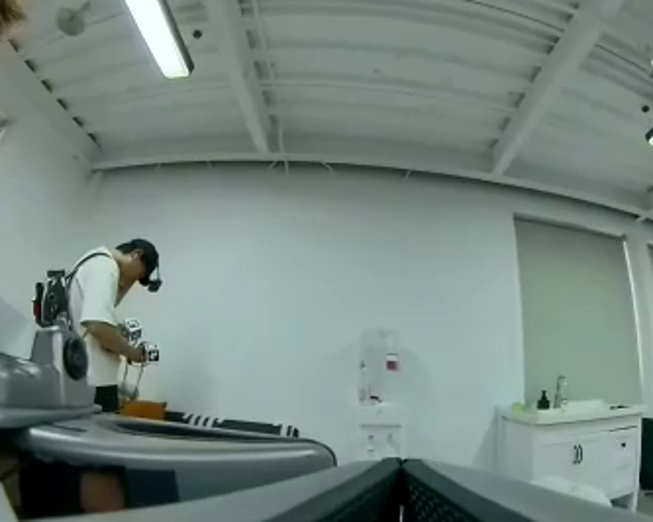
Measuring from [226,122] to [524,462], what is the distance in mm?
3293

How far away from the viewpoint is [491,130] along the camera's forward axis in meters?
2.038

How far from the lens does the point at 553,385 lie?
175.5 centimetres

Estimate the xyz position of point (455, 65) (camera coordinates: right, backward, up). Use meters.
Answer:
(0.744, -1.644, 1.279)

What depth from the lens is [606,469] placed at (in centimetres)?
102.1

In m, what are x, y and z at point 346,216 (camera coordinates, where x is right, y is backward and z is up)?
(0.148, -2.365, 0.349)

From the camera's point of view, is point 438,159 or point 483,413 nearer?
point 483,413

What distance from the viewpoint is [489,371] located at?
1795mm

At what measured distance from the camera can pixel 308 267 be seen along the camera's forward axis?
2.240 meters

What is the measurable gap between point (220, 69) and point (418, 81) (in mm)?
1344

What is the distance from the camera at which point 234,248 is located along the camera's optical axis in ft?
7.770

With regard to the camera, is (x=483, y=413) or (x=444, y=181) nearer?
(x=483, y=413)

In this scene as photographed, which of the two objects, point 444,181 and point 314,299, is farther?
point 444,181

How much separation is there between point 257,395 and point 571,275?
282.5 cm

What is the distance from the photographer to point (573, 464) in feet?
3.575

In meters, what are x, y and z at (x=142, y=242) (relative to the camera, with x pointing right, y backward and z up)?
(-0.934, -1.472, 0.115)

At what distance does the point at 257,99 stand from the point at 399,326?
1.893 meters

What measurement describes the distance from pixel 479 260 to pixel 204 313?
7.029 ft

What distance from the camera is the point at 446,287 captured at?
2070 mm

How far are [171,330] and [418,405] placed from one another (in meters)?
1.898

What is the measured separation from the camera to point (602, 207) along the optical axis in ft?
7.477
